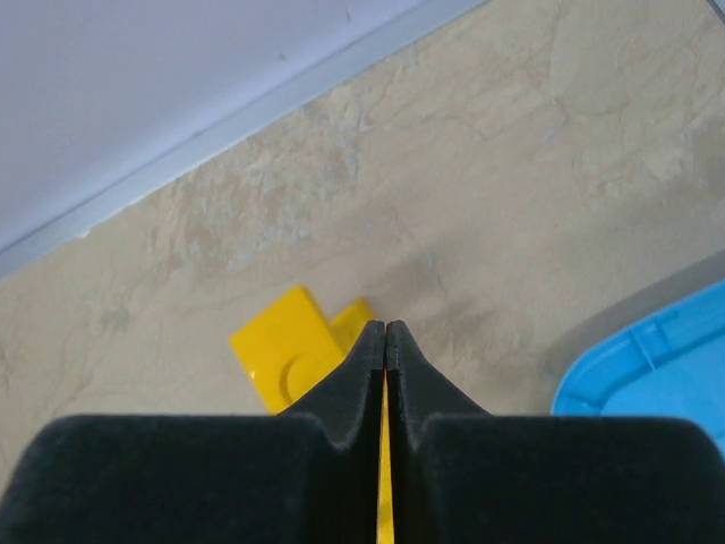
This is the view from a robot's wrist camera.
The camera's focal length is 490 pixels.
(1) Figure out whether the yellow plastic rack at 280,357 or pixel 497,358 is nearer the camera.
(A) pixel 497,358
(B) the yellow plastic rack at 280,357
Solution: B
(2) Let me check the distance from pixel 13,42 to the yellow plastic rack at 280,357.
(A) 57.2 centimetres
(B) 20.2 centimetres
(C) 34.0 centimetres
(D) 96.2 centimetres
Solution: B
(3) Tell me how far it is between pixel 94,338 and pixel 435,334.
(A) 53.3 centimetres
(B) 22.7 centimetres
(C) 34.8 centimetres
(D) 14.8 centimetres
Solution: B
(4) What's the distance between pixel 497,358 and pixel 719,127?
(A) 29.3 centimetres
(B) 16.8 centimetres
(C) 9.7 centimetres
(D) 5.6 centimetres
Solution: B
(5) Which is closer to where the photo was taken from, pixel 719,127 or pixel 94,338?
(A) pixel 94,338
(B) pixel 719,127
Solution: B
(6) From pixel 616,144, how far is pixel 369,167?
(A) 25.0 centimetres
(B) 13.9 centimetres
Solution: B
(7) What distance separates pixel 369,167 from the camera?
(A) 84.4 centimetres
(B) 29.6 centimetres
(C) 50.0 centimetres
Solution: B
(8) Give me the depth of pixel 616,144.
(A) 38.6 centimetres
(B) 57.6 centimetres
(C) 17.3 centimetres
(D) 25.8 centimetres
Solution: D
